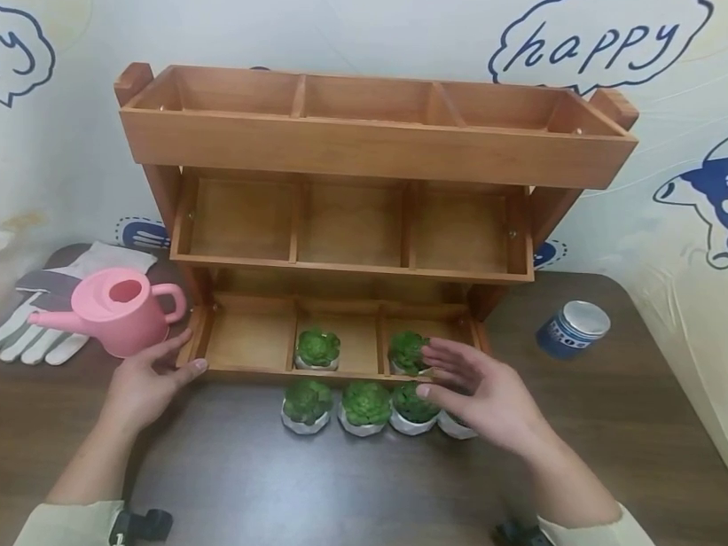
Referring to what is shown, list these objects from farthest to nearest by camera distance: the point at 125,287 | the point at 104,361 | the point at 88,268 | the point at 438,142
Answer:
the point at 88,268
the point at 104,361
the point at 125,287
the point at 438,142

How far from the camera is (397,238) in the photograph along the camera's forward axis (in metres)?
0.512

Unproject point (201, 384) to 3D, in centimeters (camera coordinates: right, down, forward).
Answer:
(-22.3, 17.1, 55.8)

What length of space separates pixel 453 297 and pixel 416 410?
0.253 metres

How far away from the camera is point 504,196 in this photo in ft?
1.774

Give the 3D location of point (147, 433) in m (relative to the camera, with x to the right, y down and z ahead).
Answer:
(-0.272, 0.225, 0.505)

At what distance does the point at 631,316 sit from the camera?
0.767 metres

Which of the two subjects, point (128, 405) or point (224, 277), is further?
point (224, 277)

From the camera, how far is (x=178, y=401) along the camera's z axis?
0.534 meters

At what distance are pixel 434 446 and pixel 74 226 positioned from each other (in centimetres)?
67.0

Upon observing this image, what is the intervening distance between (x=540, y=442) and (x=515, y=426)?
0.95 inches

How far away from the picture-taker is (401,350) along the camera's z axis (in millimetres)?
582

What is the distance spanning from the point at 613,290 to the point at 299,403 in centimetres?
61.8

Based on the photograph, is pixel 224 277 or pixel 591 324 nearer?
pixel 591 324

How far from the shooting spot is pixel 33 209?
1.887ft

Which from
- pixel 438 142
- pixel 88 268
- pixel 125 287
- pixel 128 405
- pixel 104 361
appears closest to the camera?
pixel 438 142

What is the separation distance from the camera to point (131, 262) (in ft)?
2.223

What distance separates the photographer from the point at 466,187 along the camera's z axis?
52.5cm

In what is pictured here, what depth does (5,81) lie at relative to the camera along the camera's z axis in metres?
0.377

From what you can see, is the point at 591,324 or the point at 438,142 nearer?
the point at 438,142

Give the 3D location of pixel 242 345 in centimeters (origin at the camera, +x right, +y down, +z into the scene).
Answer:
(-18.1, 12.0, 61.0)

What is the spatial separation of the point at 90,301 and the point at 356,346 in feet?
1.254

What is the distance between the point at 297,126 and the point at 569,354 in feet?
1.872
